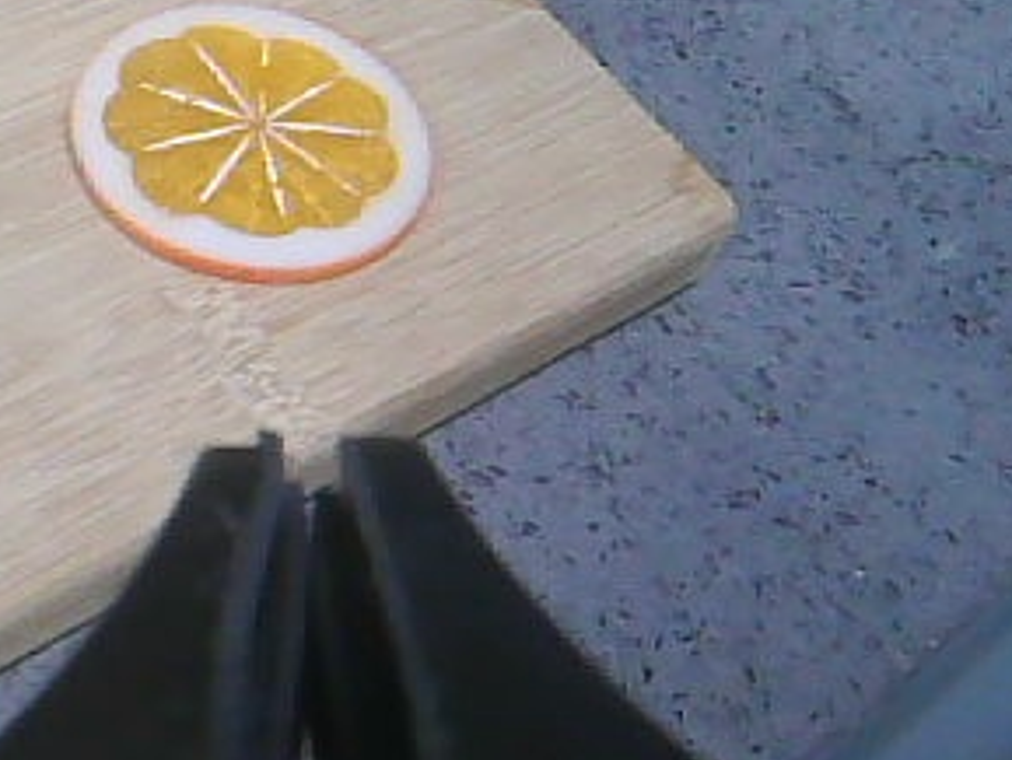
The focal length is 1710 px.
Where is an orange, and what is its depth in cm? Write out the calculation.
Location: (246, 138)
Edge pixels: (75, 143), (428, 143)
Span in the image = 428 - 75 = 353 px
Actual span: about 5.8 cm
Depth = focal length * actual span / span in the image = 1710 * 5.8 / 353 = 28.1 cm
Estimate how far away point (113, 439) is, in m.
0.239
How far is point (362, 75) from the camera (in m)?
0.288
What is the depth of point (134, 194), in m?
0.262
